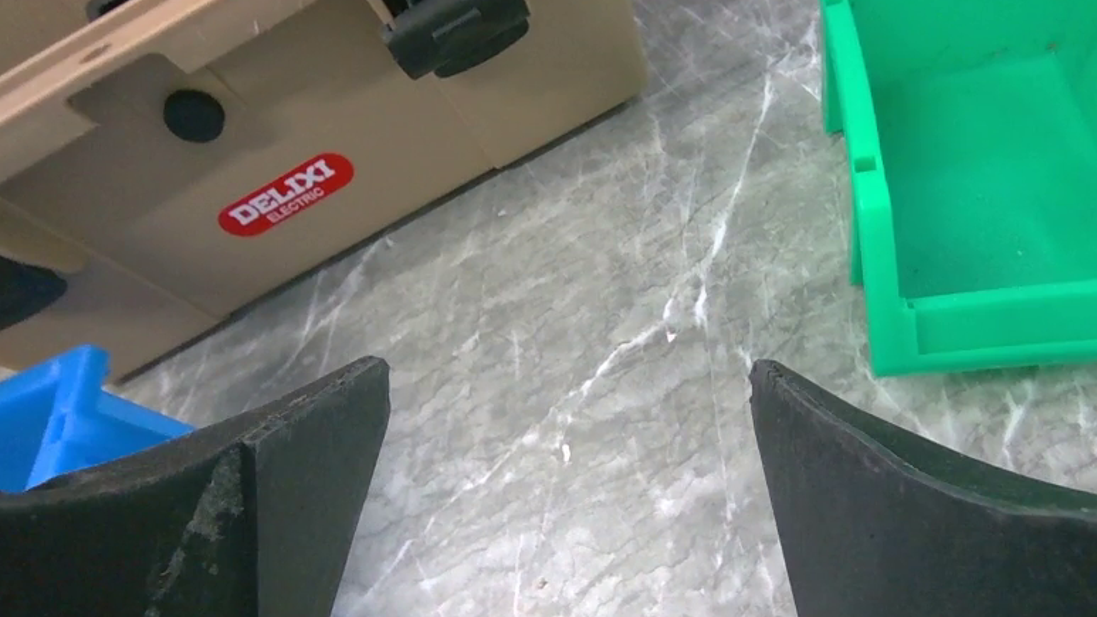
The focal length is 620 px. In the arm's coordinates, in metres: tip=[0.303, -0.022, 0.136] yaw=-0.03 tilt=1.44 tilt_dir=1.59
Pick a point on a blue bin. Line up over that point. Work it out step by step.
Blue bin: at (58, 427)
Spot straight below the gripper: (682, 497)
Gap right in the picture ≈ -0.212 m
Gap up in the picture ≈ 0.015 m
Picture right, in the arm's axes = (cos(yaw), sin(yaw)) = (cos(-0.03), sin(-0.03)) = (1.000, -0.030)
Picture up, in the arm's axes = (-sin(yaw), cos(yaw)) = (0.030, 1.000)
Move = gap right × picture right + gap up × picture up = -0.212 × (1.000, -0.030) + 0.015 × (0.030, 1.000) = (-0.212, 0.021) m
Goal = tip + move = (0.303, -0.022) + (-0.212, 0.021) = (0.091, -0.001) m
Length of the move = √((-0.212)² + 0.021²) = 0.213 m
Lined up to begin with (within 0.02 m)? 0.213 ≥ 0.02, so no
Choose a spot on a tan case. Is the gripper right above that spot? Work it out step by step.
Tan case: at (108, 197)
Spot straight below the gripper: (682, 497)
Gap right in the picture ≈ -0.242 m
Gap up in the picture ≈ 0.129 m
Picture right, in the arm's axes = (cos(yaw), sin(yaw)) = (cos(-0.03), sin(-0.03)) = (1.000, -0.030)
Picture up, in the arm's axes = (-sin(yaw), cos(yaw)) = (0.030, 1.000)
Move = gap right × picture right + gap up × picture up = -0.242 × (1.000, -0.030) + 0.129 × (0.030, 1.000) = (-0.238, 0.136) m
Goal = tip + move = (0.303, -0.022) + (-0.238, 0.136) = (0.065, 0.114) m
Length of the move = √((-0.238)² + 0.136²) = 0.274 m
Lined up (within 0.02 m)? 0.274 ≥ 0.02, so no
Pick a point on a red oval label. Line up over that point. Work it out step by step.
Red oval label: at (297, 190)
Spot straight below the gripper: (682, 497)
Gap right in the picture ≈ -0.182 m
Gap up in the picture ≈ 0.158 m
Picture right, in the arm's axes = (cos(yaw), sin(yaw)) = (cos(-0.03), sin(-0.03)) = (1.000, -0.030)
Picture up, in the arm's axes = (-sin(yaw), cos(yaw)) = (0.030, 1.000)
Move = gap right × picture right + gap up × picture up = -0.182 × (1.000, -0.030) + 0.158 × (0.030, 1.000) = (-0.177, 0.163) m
Goal = tip + move = (0.303, -0.022) + (-0.177, 0.163) = (0.126, 0.141) m
Length of the move = √((-0.177)² + 0.163²) = 0.241 m
Lined up to begin with (within 0.02 m)? 0.241 ≥ 0.02, so no
